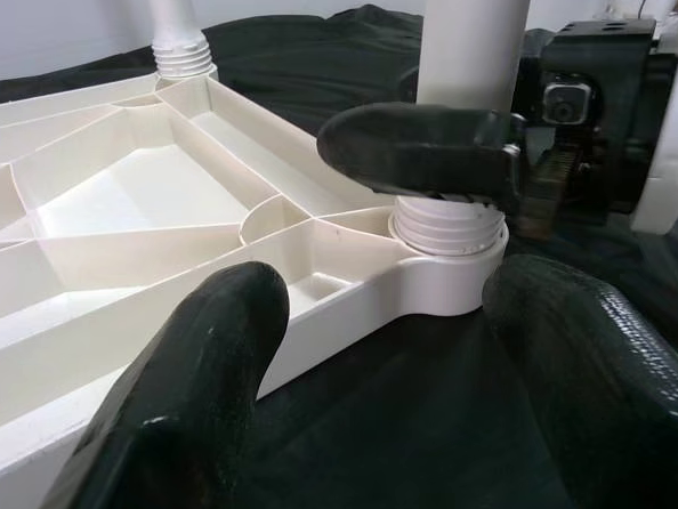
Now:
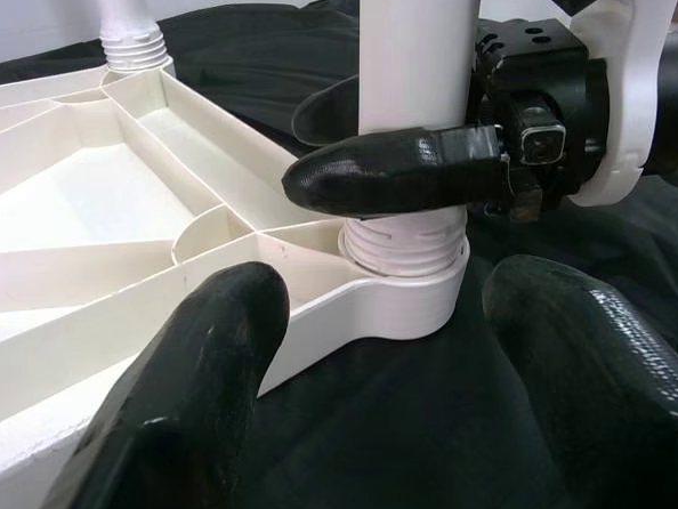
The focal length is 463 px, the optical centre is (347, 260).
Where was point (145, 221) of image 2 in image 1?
[201, 213]
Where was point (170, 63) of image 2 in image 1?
[215, 70]
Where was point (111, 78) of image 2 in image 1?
[162, 84]
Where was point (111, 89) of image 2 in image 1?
[163, 94]
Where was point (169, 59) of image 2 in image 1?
[213, 67]
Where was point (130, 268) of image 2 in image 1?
[198, 250]
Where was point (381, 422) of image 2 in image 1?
[428, 390]
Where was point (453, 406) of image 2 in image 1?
[494, 378]
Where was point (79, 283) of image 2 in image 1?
[152, 263]
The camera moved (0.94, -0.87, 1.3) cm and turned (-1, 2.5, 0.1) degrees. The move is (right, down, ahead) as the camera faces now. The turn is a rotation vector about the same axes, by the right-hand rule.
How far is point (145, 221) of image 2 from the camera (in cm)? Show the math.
Match in image 1: (201, 213)
Lens distortion: small
Corrected for the turn = (201, 213) rotated by (1, -2.5, -0.1) degrees = (178, 204)
Parallax in x = 178 − 145 = 33 px
Pixels from centre = 178 − 347 = -169 px
Depth = (focal length × move right − pixels from centre × move ahead) / parallax = (463 × 0.94 − (-169) × 1.3) / 33 = (435.22 − (-219.7)) / 33 = 654.92 / 33 = 19.8 cm
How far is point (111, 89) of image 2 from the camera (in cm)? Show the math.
Match in image 1: (163, 94)
Lens distortion: small
Corrected for the turn = (163, 94) rotated by (1, -2.5, -0.1) degrees = (138, 82)
Parallax in x = 138 − 111 = 27 px
Pixels from centre = 138 − 347 = -209 px
Depth = (focal length × move right − pixels from centre × move ahead) / parallax = (463 × 0.94 − (-209) × 1.3) / 27 = (435.22 − (-271.7)) / 27 = 706.92 / 27 = 26.2 cm
